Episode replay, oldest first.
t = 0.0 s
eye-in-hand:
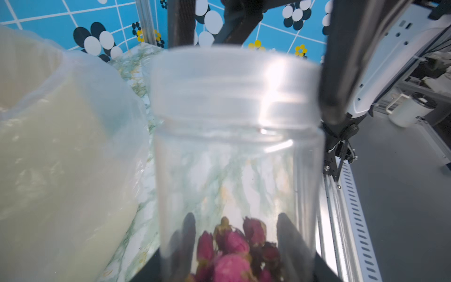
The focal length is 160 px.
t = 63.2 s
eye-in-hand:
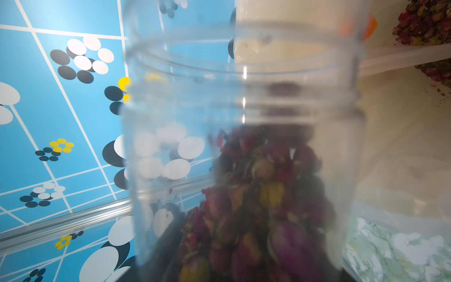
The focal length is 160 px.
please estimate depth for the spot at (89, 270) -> Roughly 38.9 centimeters
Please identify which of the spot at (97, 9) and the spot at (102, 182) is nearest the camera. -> The spot at (97, 9)
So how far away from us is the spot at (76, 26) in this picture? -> Roughly 27.8 centimeters
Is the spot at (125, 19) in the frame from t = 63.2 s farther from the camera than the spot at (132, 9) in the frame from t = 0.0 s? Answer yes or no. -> No
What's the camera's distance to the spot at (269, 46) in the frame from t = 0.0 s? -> Roughly 64.3 centimeters
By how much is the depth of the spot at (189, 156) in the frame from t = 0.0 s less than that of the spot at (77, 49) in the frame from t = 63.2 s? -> 23.7 centimeters
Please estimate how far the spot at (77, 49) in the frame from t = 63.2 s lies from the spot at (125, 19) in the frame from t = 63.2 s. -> Roughly 10.6 centimeters
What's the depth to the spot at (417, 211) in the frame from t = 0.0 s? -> Roughly 41.5 centimeters
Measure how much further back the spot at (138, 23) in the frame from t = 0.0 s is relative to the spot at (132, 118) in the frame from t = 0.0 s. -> Roughly 50.6 centimeters
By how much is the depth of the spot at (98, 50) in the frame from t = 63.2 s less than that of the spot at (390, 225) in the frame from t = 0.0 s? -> 7.4 centimeters
